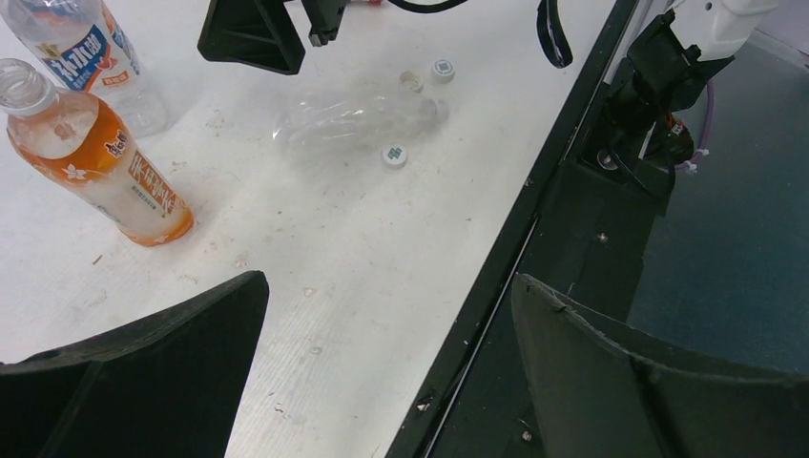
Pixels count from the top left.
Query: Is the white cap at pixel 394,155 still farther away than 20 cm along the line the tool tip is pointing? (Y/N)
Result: Y
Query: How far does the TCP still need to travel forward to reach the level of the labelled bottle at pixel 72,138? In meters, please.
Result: about 0.130 m
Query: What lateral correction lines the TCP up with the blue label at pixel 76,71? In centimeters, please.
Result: left: 28.1 cm
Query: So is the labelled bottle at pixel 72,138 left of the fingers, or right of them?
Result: left
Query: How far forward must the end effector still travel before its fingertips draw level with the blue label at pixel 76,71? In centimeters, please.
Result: about 24.9 cm
